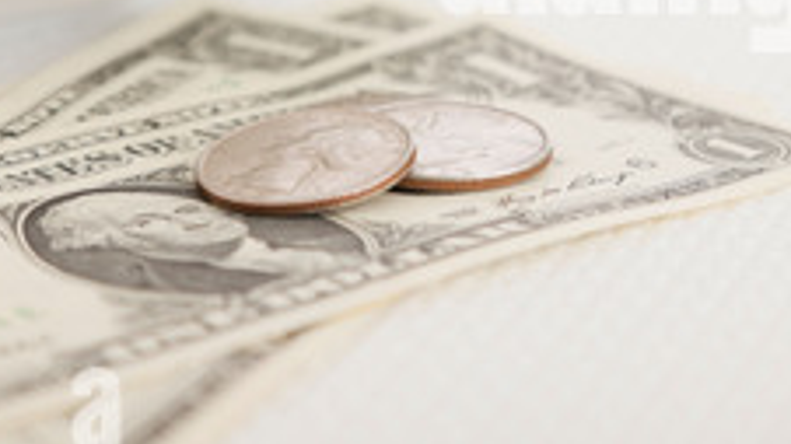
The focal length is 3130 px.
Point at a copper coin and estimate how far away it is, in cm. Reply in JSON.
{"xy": [306, 162], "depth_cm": 35.4}
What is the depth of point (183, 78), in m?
0.394
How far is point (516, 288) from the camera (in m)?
0.336
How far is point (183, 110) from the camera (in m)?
0.379
